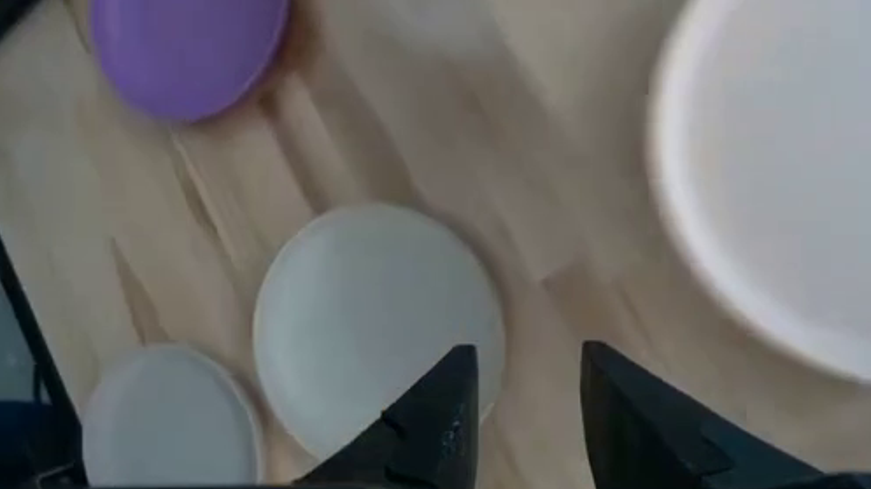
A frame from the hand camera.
How far is the plate at [854, 148] from the end effector fingertips?
About 7 inches
